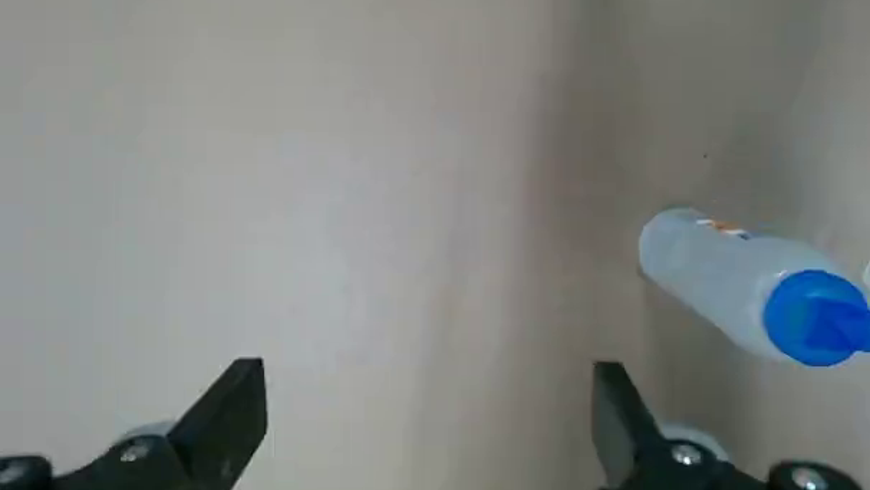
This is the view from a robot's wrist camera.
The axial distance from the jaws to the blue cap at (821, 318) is 196 mm.
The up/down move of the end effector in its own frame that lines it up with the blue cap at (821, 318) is 57 mm down.
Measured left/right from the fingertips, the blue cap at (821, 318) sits 235 mm to the right.
